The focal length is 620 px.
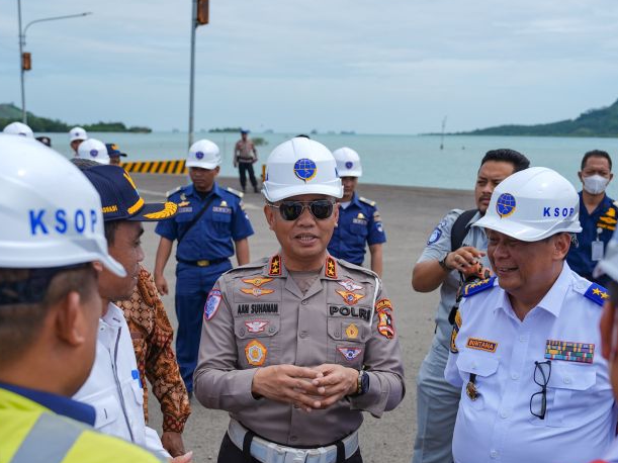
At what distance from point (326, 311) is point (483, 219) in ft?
2.62

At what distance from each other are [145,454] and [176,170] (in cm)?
2700

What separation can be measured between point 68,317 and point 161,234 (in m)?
5.43

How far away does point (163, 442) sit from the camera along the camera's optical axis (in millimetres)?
2924

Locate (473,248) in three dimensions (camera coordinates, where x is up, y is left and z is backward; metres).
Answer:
(-0.09, -0.93, -3.48)

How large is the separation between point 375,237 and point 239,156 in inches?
538

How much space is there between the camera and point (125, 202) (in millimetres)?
2403

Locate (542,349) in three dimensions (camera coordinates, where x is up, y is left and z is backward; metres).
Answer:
(-0.47, -0.92, -2.42)

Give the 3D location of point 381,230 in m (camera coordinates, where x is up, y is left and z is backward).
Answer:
(0.01, -0.82, -6.97)

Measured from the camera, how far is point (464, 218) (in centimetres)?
389

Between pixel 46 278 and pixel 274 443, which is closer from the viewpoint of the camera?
pixel 46 278

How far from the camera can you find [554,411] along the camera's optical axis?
231 cm

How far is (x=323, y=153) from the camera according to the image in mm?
2820

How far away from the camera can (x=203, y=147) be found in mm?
7125

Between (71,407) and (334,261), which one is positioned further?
(334,261)

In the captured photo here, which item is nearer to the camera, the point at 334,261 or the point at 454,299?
the point at 334,261

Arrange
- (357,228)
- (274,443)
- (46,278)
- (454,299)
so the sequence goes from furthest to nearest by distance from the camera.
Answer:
(357,228)
(454,299)
(274,443)
(46,278)

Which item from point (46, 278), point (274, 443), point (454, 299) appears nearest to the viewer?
point (46, 278)

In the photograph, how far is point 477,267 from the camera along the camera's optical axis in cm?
338

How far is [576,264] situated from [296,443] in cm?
346

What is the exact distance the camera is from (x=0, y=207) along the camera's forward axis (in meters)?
1.15

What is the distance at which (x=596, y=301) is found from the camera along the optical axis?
98.0 inches

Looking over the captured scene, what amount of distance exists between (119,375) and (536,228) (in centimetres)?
173
